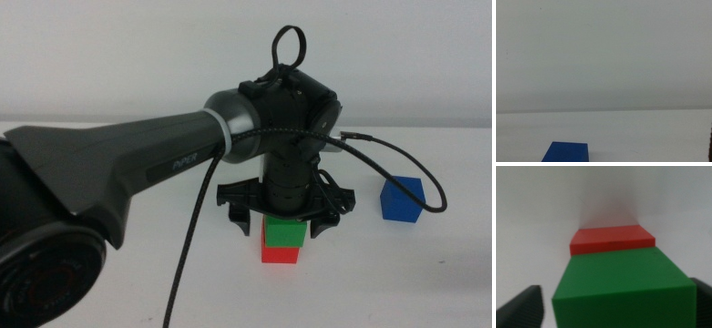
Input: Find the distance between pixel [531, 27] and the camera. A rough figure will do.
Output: The depth is 609 millimeters.
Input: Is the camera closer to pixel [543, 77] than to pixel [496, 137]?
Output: No.
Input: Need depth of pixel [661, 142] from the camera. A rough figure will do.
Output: 507 millimeters.
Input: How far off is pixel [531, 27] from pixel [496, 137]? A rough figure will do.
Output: Somewhere around 226 millimeters.
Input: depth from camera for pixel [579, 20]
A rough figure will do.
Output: The camera is 603 millimeters from pixel [579, 20].
